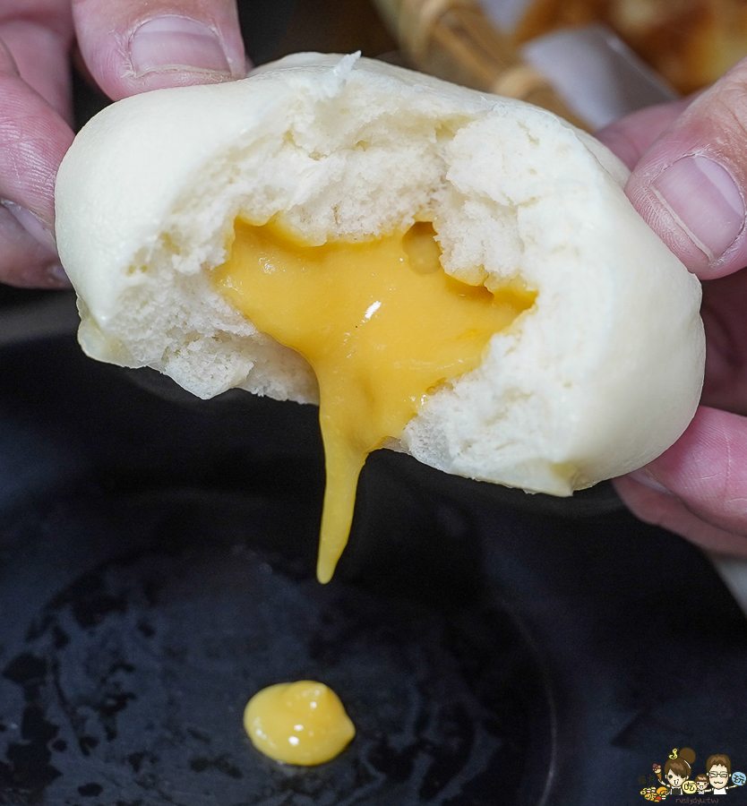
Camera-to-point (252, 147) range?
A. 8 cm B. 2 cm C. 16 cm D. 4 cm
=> C.
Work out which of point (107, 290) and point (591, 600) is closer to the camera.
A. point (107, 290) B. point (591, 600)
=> A.
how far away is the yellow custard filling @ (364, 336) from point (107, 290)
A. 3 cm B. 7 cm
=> A.
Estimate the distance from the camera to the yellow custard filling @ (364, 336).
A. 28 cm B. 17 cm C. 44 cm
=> B.
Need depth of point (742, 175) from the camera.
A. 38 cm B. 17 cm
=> B.
